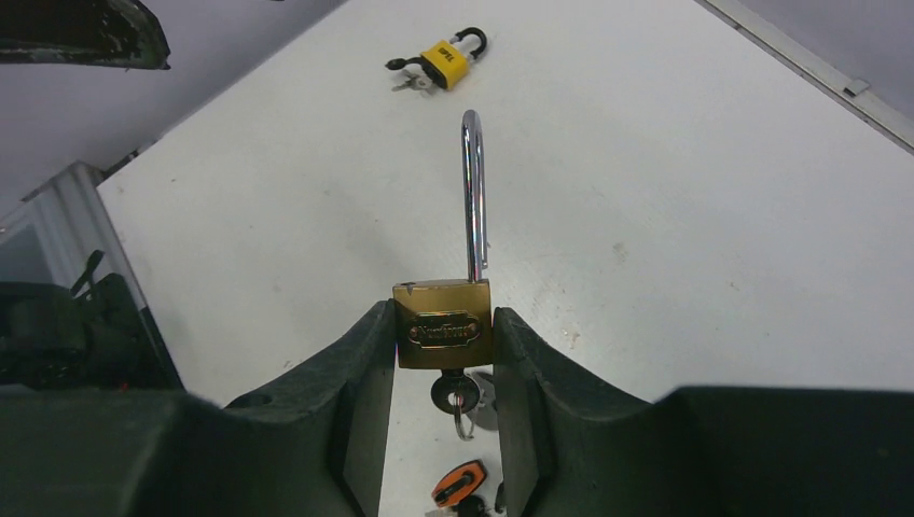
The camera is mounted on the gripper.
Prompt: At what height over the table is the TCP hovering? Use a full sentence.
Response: The tool tip's height over the table is 30.3 cm.

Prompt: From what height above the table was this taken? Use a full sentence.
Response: The camera is 44.7 cm above the table.

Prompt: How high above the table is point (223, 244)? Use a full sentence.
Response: Point (223, 244) is 0.0 cm above the table.

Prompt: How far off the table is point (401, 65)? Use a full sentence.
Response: Relative to the table, the height of point (401, 65) is 1.8 cm.

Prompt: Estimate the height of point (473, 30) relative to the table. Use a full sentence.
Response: Point (473, 30) is 2.0 cm above the table.

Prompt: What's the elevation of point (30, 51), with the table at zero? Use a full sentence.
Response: Point (30, 51) is 37.3 cm above the table.

